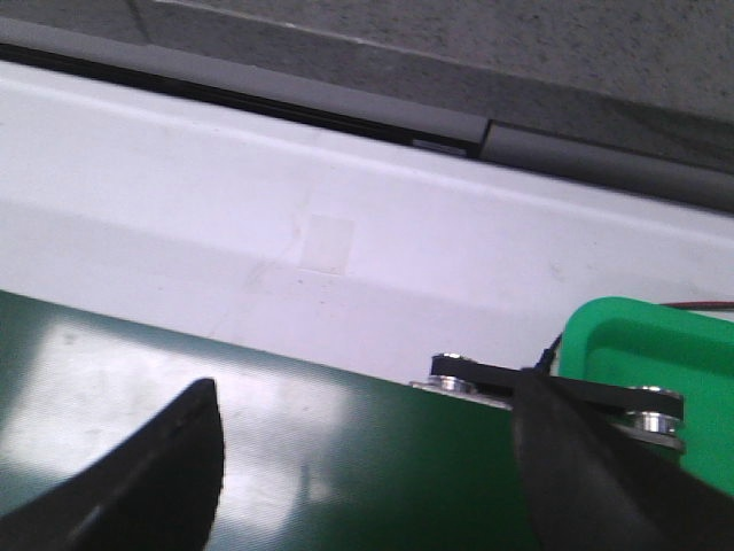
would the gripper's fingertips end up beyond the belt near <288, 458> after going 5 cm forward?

No.

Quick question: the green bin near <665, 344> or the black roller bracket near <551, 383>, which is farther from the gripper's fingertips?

The green bin.

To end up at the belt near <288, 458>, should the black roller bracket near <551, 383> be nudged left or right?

Left.

